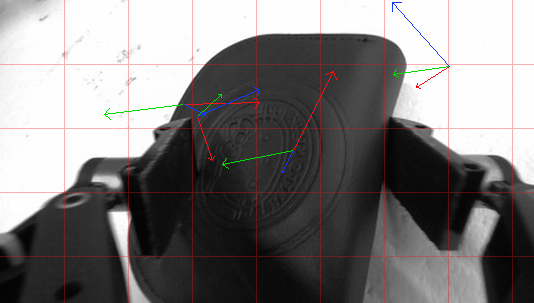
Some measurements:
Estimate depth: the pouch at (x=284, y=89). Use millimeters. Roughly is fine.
I'd estimate 96 millimetres.
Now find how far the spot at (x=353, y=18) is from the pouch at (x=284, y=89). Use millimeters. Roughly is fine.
76 millimetres
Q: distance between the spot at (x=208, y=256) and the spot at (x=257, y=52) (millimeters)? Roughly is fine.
I get 80 millimetres.
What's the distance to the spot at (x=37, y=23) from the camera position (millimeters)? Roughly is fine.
That's 278 millimetres.
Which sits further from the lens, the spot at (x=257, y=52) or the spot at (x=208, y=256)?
The spot at (x=257, y=52) is more distant.
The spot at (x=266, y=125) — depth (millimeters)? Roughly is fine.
That's 93 millimetres.
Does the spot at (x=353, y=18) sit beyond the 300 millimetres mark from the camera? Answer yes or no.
No.
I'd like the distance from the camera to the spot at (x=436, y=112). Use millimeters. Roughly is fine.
Roughly 106 millimetres.
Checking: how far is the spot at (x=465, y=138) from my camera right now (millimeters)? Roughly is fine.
Maybe 99 millimetres.
